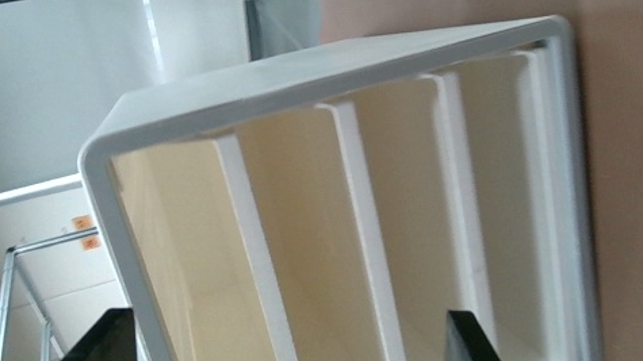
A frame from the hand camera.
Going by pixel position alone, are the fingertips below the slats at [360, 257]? Yes.
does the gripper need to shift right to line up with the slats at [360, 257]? Yes
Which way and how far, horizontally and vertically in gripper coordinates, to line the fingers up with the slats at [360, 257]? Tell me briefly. Go 1.3 in to the right and 0.9 in down.
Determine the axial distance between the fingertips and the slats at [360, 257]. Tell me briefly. 6.2 in ahead.
